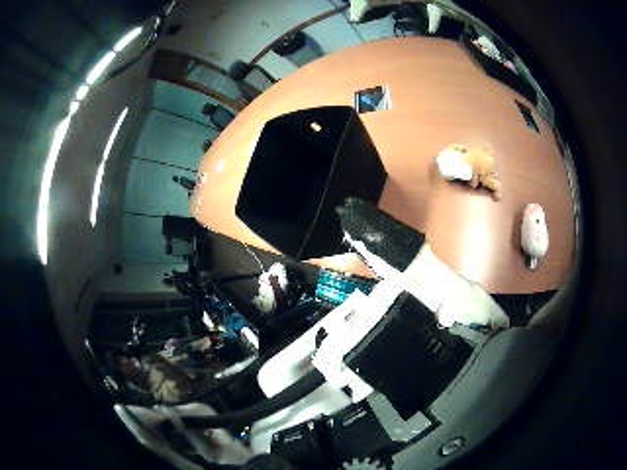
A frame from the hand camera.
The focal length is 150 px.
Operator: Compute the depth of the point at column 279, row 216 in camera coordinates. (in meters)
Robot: 0.493 meters
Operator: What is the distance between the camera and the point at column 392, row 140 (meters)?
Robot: 0.404 meters
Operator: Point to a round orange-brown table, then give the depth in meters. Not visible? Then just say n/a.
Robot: column 422, row 118, 0.334 meters
